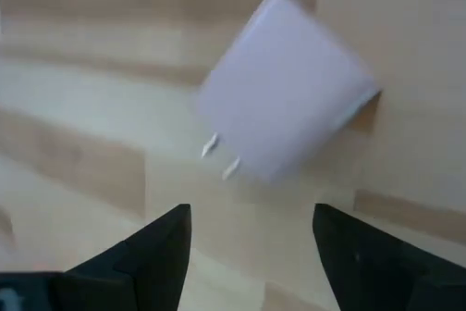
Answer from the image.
Gripper-frame vertical error to the pale pink charger cube? A rough figure will do.
Answer: up by 5 centimeters
